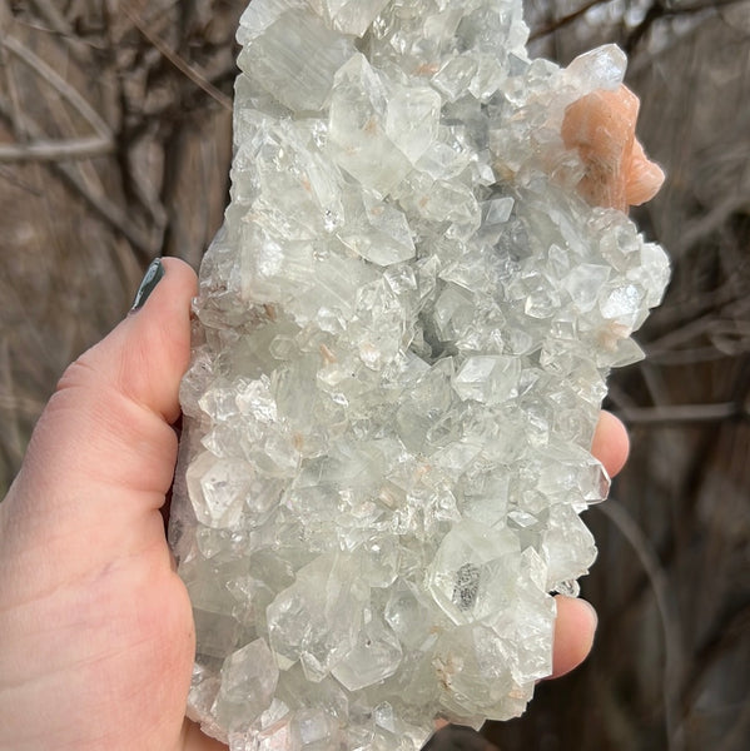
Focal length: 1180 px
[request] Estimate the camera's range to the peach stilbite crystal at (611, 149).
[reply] 28 cm
